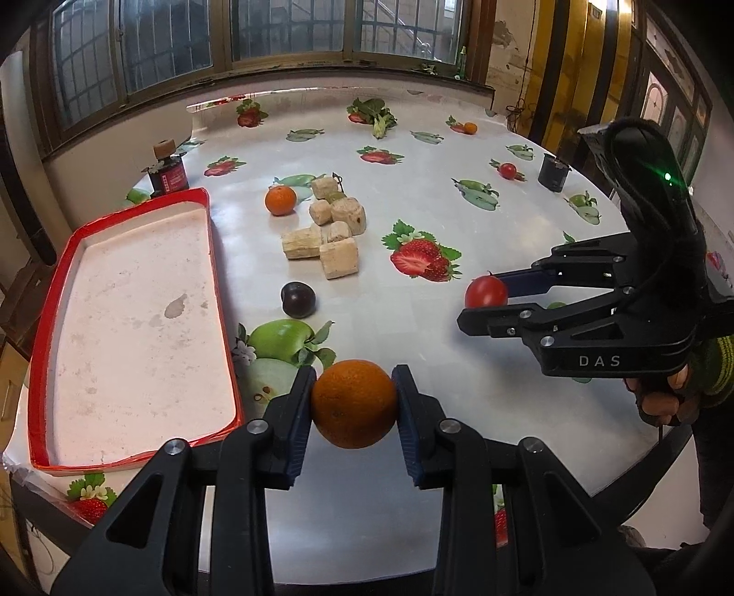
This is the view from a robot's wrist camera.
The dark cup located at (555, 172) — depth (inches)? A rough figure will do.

16 inches

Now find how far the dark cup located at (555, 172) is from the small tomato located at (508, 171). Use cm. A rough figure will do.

11 centimetres

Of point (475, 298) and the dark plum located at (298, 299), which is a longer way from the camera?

the dark plum located at (298, 299)

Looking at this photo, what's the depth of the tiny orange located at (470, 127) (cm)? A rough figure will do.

59 centimetres

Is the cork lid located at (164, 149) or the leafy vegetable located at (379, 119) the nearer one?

the cork lid

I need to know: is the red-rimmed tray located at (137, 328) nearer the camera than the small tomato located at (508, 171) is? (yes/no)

yes

